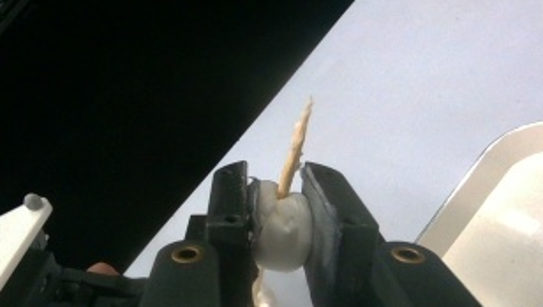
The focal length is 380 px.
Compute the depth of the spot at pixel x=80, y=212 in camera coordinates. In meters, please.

0.971

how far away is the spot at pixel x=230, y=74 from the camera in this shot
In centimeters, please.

98.7

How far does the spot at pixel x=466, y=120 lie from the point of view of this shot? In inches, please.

11.0

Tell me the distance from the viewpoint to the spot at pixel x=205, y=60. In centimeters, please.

95.7

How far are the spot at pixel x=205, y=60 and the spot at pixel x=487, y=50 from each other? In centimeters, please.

74.2

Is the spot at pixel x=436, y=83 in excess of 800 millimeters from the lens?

Nope

